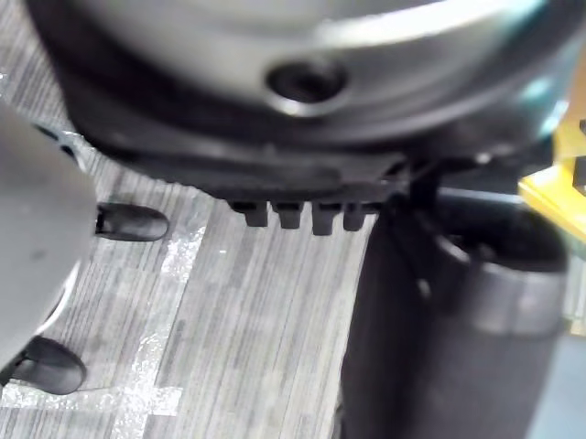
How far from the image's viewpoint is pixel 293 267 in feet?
2.46

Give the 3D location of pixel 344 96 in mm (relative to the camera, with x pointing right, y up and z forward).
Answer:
(6, 22, 43)

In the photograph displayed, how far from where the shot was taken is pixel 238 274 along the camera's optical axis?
67.9cm

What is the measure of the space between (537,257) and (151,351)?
0.73 metres

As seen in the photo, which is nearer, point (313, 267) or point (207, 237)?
point (207, 237)

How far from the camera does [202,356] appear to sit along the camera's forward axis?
2.191 ft

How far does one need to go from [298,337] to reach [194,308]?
31.5cm

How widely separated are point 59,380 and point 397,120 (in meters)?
0.70

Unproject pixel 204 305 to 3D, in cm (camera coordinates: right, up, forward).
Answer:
(-23.9, -17.0, 65.3)

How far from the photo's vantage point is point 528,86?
0.04 m

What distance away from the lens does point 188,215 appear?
0.60m

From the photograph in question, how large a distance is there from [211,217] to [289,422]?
0.67m

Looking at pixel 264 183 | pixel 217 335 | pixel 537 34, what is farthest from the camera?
pixel 217 335

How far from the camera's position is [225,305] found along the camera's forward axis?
67.6cm

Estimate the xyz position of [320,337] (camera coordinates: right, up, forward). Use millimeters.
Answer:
(46, -317, 840)

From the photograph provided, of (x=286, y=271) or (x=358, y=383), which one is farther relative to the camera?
(x=286, y=271)

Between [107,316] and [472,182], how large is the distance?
0.70 m

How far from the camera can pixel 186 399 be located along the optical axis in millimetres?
663

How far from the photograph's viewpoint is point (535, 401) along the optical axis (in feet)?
0.16

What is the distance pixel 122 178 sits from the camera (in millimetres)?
536

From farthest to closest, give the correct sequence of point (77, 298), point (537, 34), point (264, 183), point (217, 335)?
point (217, 335), point (77, 298), point (264, 183), point (537, 34)

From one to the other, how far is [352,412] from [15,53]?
2.461 ft

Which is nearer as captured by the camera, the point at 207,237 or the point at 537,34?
the point at 537,34
